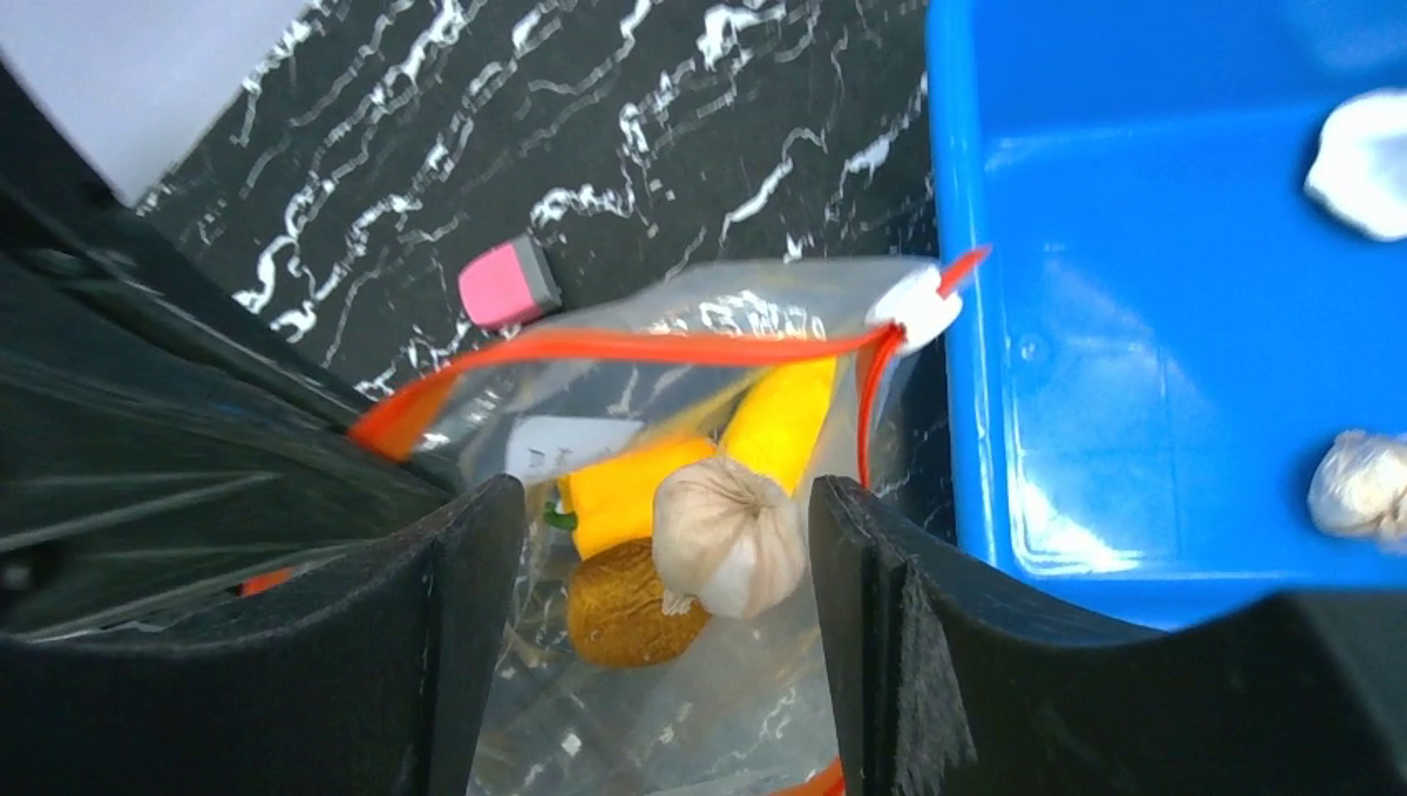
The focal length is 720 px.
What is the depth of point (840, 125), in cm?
41.6
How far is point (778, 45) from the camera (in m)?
0.429
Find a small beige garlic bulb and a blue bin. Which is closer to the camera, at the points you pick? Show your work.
Small beige garlic bulb: pixel (1361, 476), depth ≈ 31.2 cm
Blue bin: pixel (1180, 332), depth ≈ 36.5 cm
Depths: 31.2 < 36.5
Closer: small beige garlic bulb
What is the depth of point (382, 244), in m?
0.461
